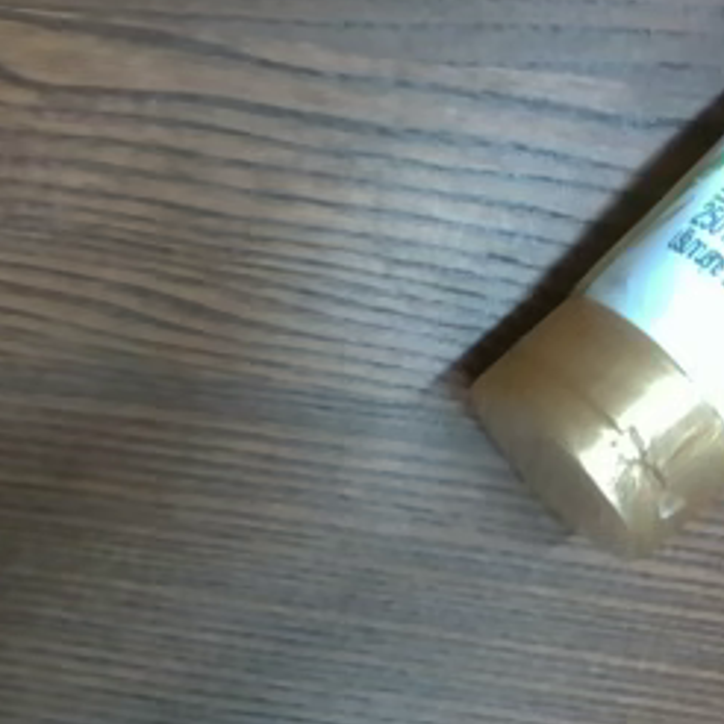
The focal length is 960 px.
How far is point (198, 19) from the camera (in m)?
0.205
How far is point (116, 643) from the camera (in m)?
0.228
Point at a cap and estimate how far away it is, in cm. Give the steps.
Pixel: (598, 419)
Edges: (528, 337), (687, 523)
Apparent size = √((687 - 528)² + (523 - 337)²) = 245 px
Real size ≈ 4.6 cm
Depth = focal length · real size / apparent size = 960 · 4.6 / 245 = 18.0 cm
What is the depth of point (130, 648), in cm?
22.8
